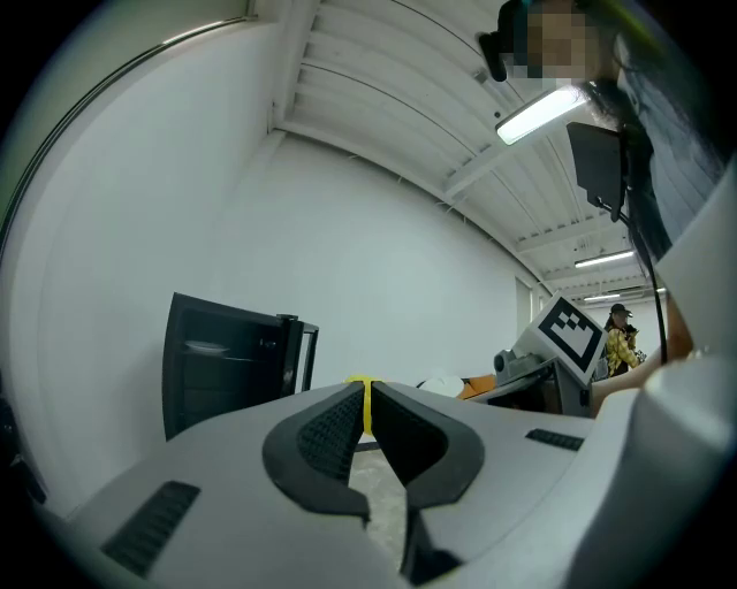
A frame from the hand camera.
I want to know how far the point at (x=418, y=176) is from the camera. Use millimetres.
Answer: 1722 millimetres
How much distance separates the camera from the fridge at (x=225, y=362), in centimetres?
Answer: 61.3 centimetres
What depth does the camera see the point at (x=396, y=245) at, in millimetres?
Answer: 1624 millimetres
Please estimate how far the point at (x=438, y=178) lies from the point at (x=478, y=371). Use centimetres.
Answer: 248.2 centimetres
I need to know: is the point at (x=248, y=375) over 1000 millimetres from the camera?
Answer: No
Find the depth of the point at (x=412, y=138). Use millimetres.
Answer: 1415 millimetres
